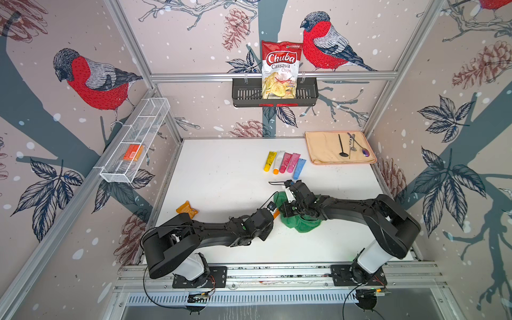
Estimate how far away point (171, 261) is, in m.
0.42
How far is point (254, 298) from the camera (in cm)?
71.1
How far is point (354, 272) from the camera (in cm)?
66.7
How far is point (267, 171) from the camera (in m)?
1.06
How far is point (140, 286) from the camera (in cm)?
73.4
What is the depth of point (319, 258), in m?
0.80
